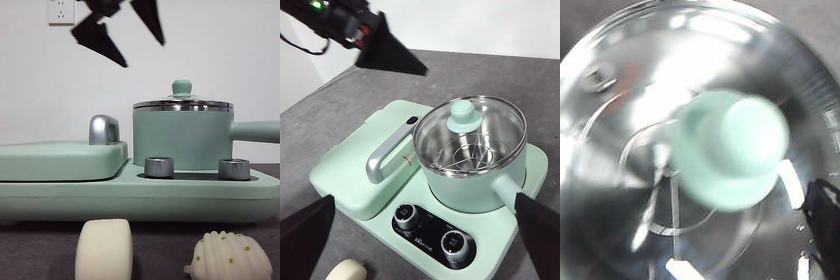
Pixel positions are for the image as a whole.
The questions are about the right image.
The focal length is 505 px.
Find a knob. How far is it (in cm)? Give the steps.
Pixel: (730, 146)
Edge pixels: (707, 206), (742, 94)
Apparent size = sqrt((742 - 707)**2 + (206 - 94)**2) = 117 px
Real size ~ 4.7 cm
Distance from the camera = focal length * real size / apparent size = 505 * 4.7 / 117 = 20.3 cm
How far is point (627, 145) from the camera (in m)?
0.247
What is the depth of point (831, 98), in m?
0.251
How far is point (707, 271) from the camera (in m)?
0.229
